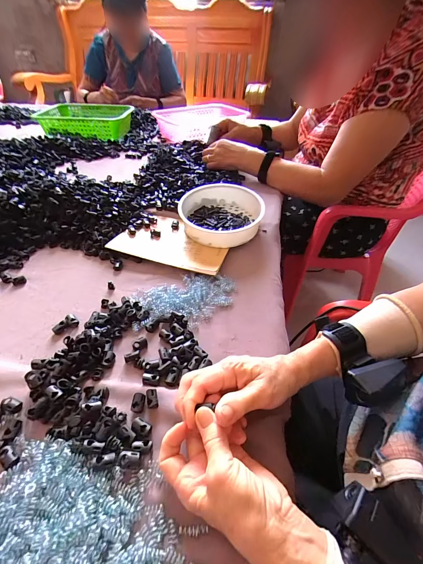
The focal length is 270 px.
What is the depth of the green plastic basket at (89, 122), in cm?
96.1
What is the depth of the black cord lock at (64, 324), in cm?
37.7
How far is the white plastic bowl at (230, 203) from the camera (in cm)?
53.0
